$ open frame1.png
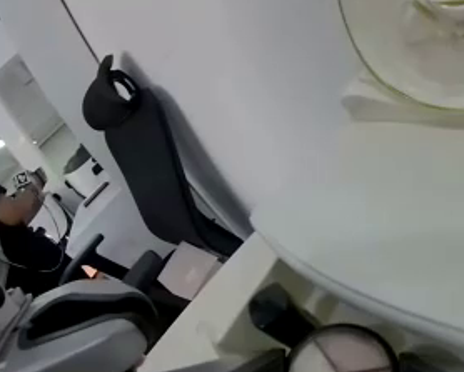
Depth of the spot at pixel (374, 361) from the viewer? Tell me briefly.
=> About 6.9 centimetres from the camera.
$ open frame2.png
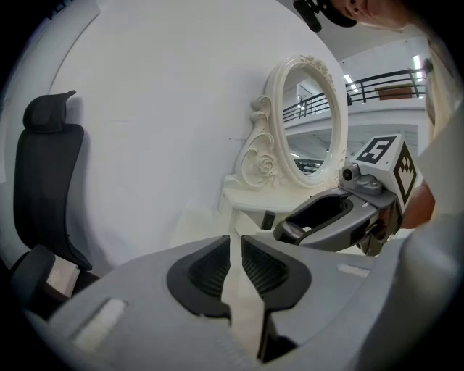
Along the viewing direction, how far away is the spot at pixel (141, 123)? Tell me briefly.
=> Around 26.2 centimetres.
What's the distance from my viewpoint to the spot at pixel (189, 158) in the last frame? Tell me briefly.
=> The camera is 33.1 centimetres from the spot at pixel (189, 158) in the last frame.
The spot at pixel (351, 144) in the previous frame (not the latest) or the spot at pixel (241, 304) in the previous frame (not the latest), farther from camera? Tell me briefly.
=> Looks like the spot at pixel (351, 144) in the previous frame (not the latest).
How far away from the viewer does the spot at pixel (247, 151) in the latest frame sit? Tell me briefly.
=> Around 33.2 centimetres.
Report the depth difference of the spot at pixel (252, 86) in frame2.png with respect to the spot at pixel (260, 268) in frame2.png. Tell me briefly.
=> Depth difference is 25.3 centimetres.
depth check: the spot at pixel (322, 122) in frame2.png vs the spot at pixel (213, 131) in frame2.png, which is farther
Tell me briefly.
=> The spot at pixel (322, 122) in frame2.png is the farther one.
